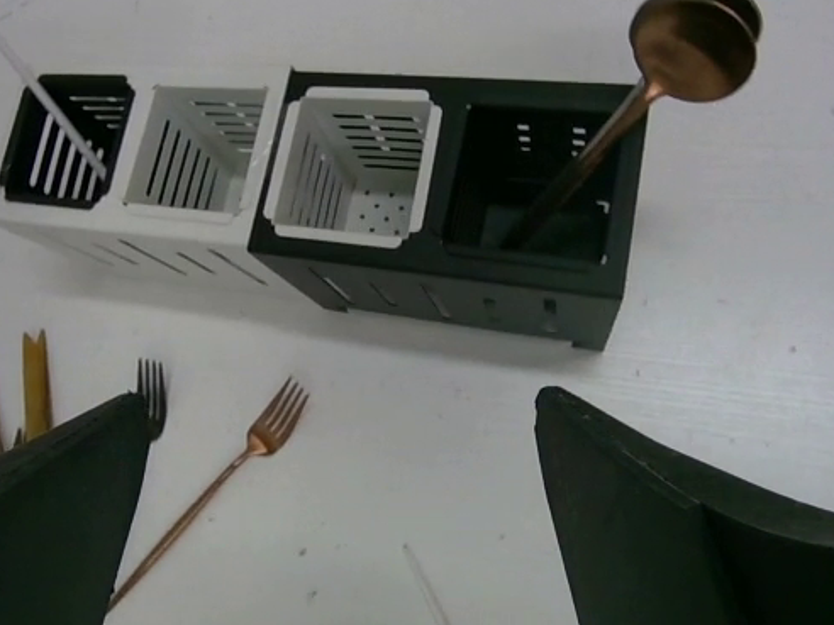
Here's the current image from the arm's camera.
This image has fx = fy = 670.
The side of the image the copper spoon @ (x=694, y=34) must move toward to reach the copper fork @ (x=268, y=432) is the left.
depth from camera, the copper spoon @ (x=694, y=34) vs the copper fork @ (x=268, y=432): closer
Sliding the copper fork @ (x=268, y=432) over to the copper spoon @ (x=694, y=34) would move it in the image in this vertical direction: up.
